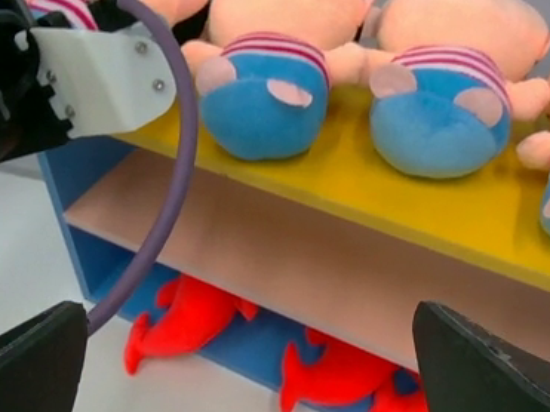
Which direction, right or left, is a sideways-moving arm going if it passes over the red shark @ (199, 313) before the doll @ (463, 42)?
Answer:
right
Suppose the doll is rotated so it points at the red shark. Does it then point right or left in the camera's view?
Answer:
left
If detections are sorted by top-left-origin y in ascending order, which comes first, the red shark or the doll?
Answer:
the doll
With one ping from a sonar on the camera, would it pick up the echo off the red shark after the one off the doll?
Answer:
yes
